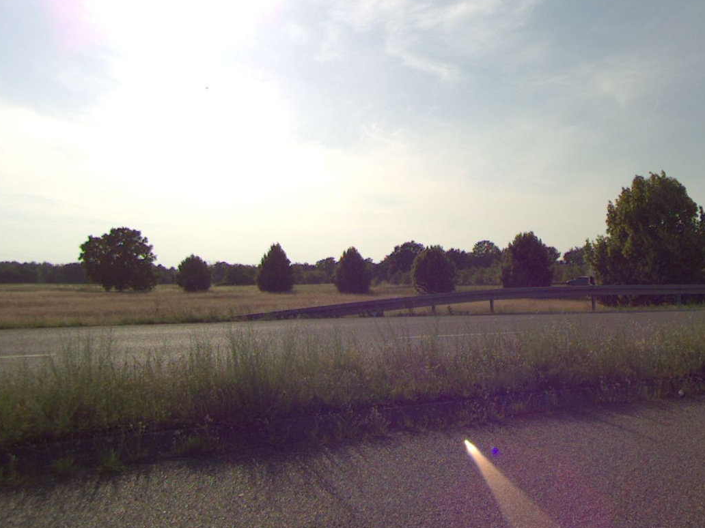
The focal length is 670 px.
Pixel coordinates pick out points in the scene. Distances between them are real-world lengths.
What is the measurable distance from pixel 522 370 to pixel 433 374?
0.99 m

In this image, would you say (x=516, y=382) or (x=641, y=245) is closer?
(x=516, y=382)

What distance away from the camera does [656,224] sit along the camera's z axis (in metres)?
26.8

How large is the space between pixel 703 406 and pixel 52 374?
20.1 ft

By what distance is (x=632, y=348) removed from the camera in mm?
8446

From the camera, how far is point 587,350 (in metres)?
7.77

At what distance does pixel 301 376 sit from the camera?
6191 mm

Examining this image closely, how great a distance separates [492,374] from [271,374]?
248cm

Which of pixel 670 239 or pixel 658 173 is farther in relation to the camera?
pixel 658 173

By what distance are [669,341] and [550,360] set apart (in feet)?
6.86

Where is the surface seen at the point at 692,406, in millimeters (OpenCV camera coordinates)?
(3442, 1392, 6675)

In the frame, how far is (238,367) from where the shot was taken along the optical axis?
591 cm

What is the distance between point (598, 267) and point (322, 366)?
25.2 m

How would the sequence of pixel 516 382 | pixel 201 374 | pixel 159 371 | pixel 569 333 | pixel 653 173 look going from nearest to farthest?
pixel 201 374
pixel 159 371
pixel 516 382
pixel 569 333
pixel 653 173

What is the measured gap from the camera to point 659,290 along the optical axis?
2647cm

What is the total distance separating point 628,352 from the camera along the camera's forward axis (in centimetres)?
821

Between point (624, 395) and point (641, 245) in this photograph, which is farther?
point (641, 245)

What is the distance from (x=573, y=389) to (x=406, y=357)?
1759mm

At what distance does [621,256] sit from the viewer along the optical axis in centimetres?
2832

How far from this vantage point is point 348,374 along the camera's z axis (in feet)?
21.2

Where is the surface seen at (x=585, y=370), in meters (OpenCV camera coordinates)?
(2.60, 1.14, 7.40)

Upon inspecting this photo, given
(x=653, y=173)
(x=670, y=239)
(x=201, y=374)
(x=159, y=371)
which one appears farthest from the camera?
(x=653, y=173)

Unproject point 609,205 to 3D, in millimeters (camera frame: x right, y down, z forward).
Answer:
(11227, -2439, 28876)
